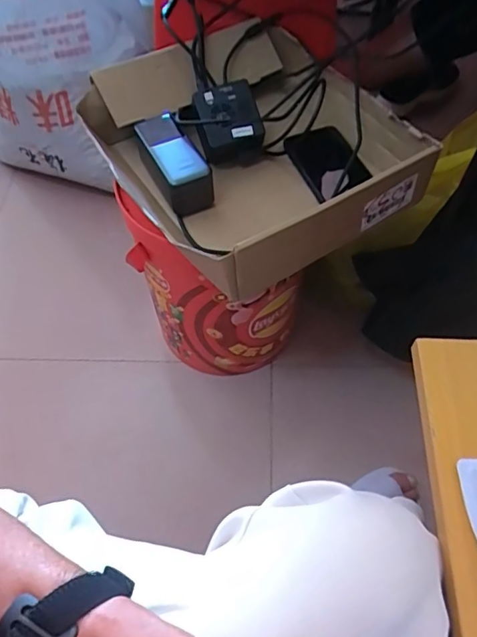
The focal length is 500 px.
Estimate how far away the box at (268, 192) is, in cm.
65.0
